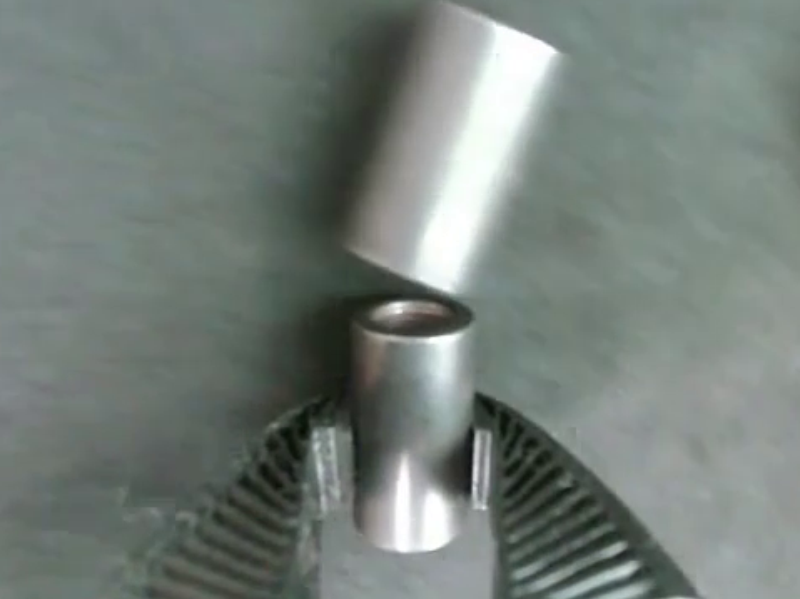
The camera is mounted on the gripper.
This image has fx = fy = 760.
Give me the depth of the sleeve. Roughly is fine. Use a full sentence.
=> The sleeve sits 11 cm from the camera.
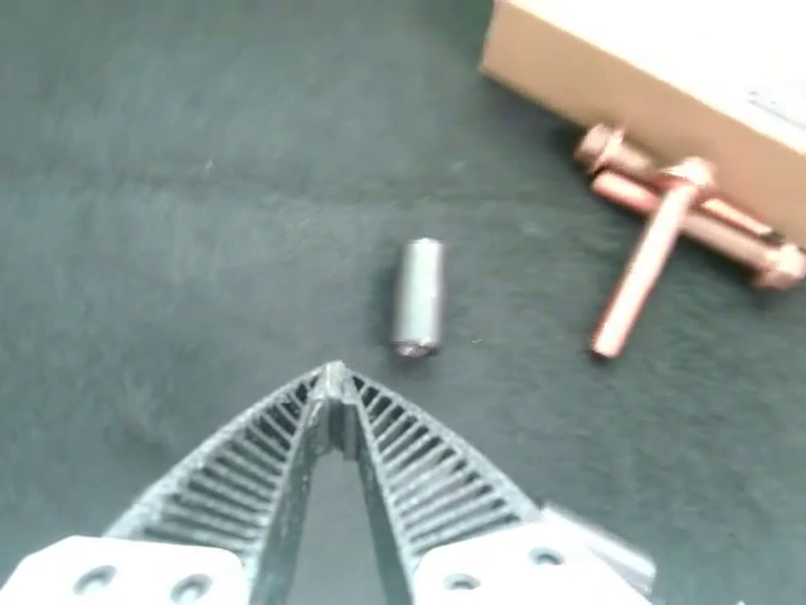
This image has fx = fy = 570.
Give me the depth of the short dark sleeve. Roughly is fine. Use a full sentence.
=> The short dark sleeve sits 18 cm from the camera.
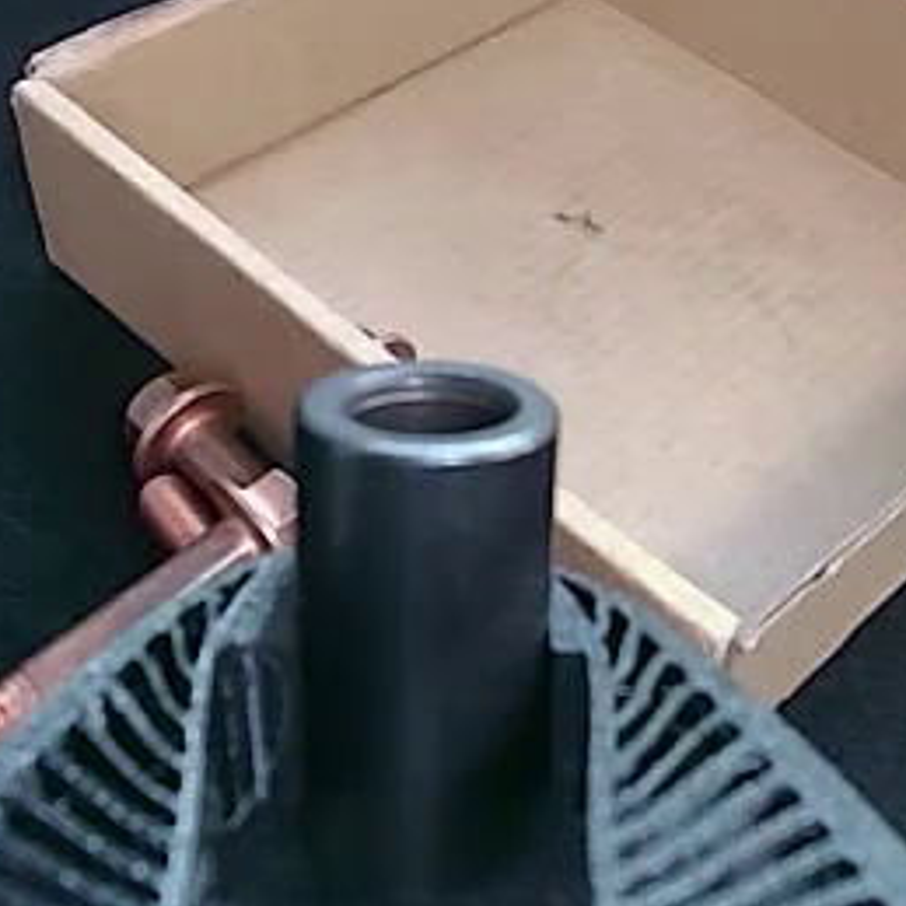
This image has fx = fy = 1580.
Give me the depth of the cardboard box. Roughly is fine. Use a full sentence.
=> The cardboard box sits 33 cm from the camera.
